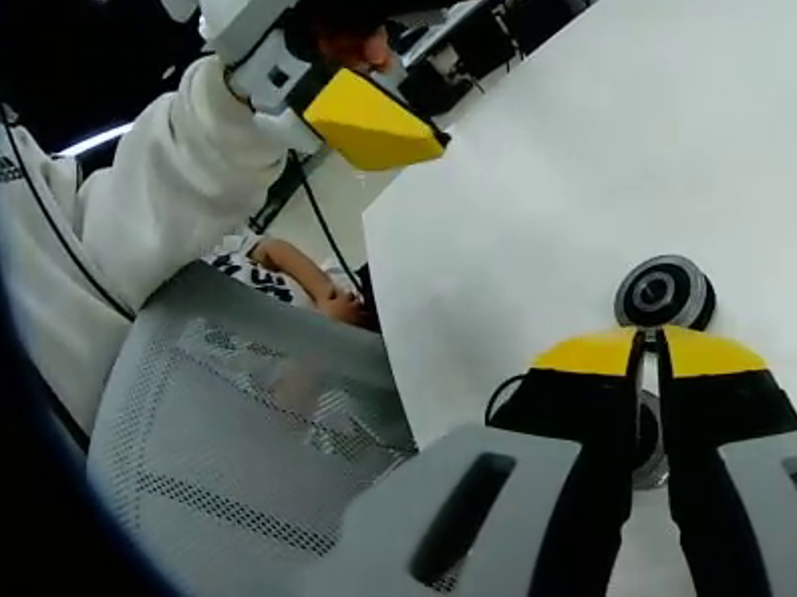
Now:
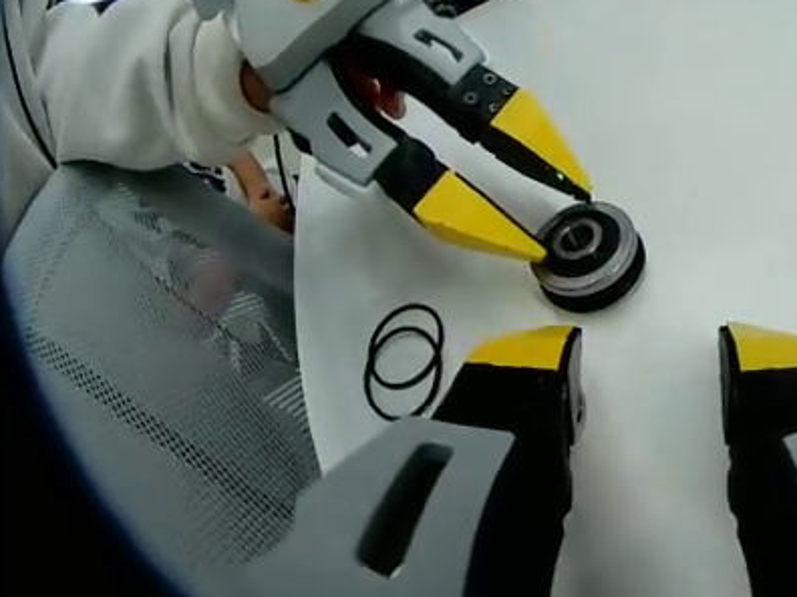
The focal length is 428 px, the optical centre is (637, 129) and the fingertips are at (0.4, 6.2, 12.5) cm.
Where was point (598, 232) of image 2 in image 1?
[671, 283]
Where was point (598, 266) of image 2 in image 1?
[675, 313]
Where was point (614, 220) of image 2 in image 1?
[683, 269]
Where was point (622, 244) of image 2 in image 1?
[694, 289]
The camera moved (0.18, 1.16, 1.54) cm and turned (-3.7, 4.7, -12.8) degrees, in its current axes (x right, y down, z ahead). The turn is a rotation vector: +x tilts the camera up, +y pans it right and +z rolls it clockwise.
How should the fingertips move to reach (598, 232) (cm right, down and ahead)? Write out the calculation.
In image 1: (671, 283)
Lens distortion: too large to triangulate
Depth by eye ≈ 15.1 cm
Right of the camera = (x - centre x) × depth / focal length = (598 - 637) × 15.1 / 428 = -1.4 cm
Down from the camera = (y - centre y) × depth / focal length = (232 - 129) × 15.1 / 428 = 3.6 cm
From the fingertips = (right, down, depth) - fingertips = (-1.4, 3.6, 15.1) - (0.4, 6.2, 12.5) = (-1.8, -2.6, 2.6) cm
Between the fingers? no
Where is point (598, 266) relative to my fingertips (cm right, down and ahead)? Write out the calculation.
In image 1: (675, 313)
Lens distortion: too large to triangulate
Depth by eye ≈ 14.2 cm
Right of the camera ≈ -1.3 cm
Down from the camera ≈ 4.8 cm
From the fingertips = (right, down, depth) - fingertips = (-1.3, 4.8, 14.2) - (0.4, 6.2, 12.5) = (-1.7, -1.4, 1.7) cm
Between the fingers? no
